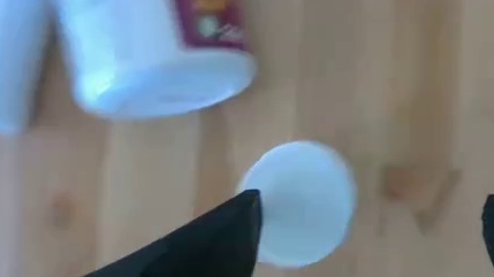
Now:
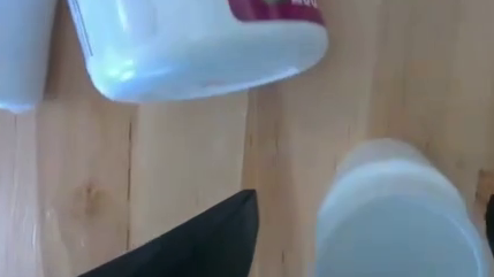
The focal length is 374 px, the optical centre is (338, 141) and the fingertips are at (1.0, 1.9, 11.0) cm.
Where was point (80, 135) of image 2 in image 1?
[57, 155]
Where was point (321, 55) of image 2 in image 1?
[252, 78]
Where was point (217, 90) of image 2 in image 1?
[173, 108]
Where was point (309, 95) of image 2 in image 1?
[247, 114]
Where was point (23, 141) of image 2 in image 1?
[6, 162]
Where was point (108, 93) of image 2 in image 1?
[91, 104]
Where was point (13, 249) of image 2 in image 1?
out of view
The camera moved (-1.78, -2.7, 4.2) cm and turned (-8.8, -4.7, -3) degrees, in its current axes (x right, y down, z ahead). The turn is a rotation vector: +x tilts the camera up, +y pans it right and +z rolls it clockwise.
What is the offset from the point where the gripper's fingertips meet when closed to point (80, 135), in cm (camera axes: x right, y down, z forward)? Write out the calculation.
Match in image 1: (57, 155)
Lens distortion: small
Without the rotation = (57, 155) rotated by (8.8, 4.7, 3) degrees = (101, 85)
Parallax in y = 85 − 135 = -50 px
Pixels from centre = 85 − 141 = -56 px
Depth = (focal length × move down − pixels from centre × move ahead) ÷ parallax = (374 × (-2.7) − (-56) × 4.2) ÷ (-50) = (-1009.8 − (-235.2)) ÷ (-50) = -774.6 ÷ (-50) = 15.5 cm
Right of the camera = (x − centre x) × depth ÷ focal length = (80 − 338) × 15.5 ÷ 374 = -10.7 cm
Down from the camera = (y − centre y) × depth ÷ focal length = (135 − 141) × 15.5 ÷ 374 = -0.2 cm
Offset = (right, down, depth) − fingertips = (-10.7, -0.2, 15.5) − (1.0, 1.9, 11.0) = (-11.7, -2.1, 4.5) cm
Between the fingers? no
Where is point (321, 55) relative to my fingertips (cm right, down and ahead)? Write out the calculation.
Match in image 1: (252, 78)
Lens distortion: small
Without the rotation = (252, 78) rotated by (8.8, 4.7, 3) degrees = (286, 15)
Parallax in y = 15 − 55 = -40 px
Pixels from centre = 15 − 141 = -126 px
Depth = (focal length × move down − pixels from centre × move ahead) ÷ parallax = (374 × (-2.7) − (-126) × 4.2) ÷ (-40) = (-1009.8 − (-529.2)) ÷ (-40) = -480.6 ÷ (-40) = 12.0 cm
Right of the camera = (x − centre x) × depth ÷ focal length = (321 − 338) × 12.0 ÷ 374 = -0.5 cm
Down from the camera = (y − centre y) × depth ÷ focal length = (55 − 141) × 12.0 ÷ 374 = -2.8 cm
Offset = (right, down, depth) − fingertips = (-0.5, -2.8, 12.0) − (1.0, 1.9, 11.0) = (-1.5, -4.7, 1.0) cm
Between the fingers? no
